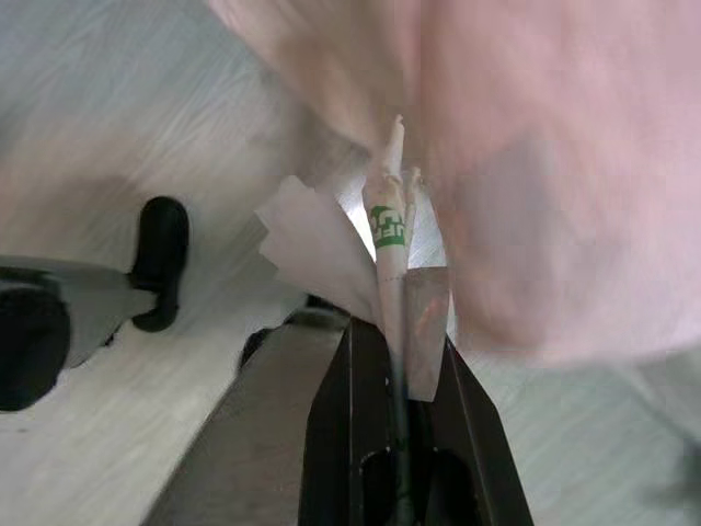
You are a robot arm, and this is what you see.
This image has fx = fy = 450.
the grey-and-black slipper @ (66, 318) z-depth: 36 centimetres
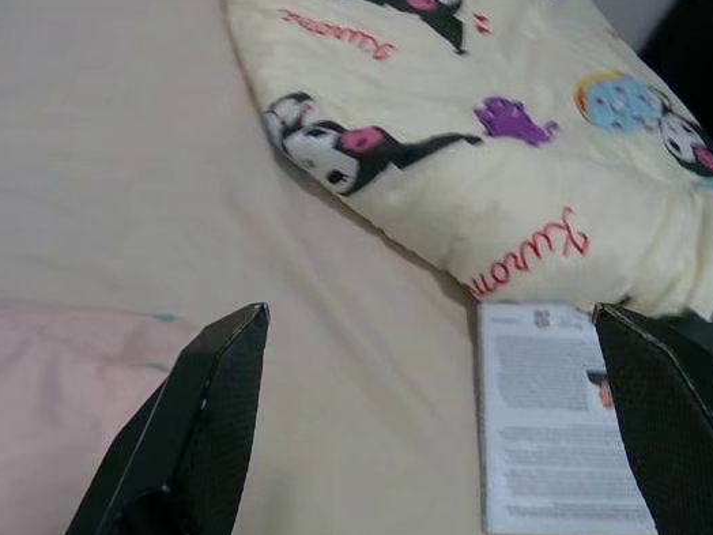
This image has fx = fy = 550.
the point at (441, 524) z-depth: 46 centimetres
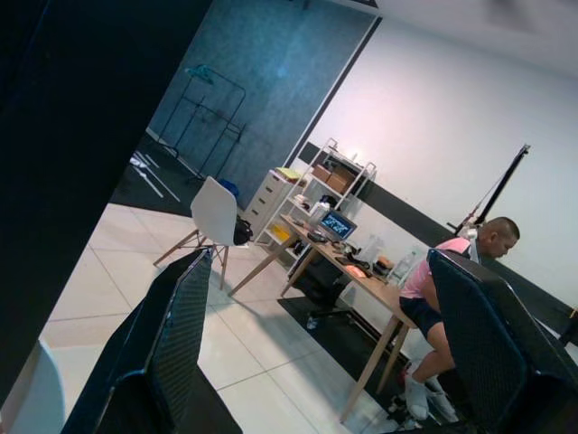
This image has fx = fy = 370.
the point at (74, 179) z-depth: 50 centimetres
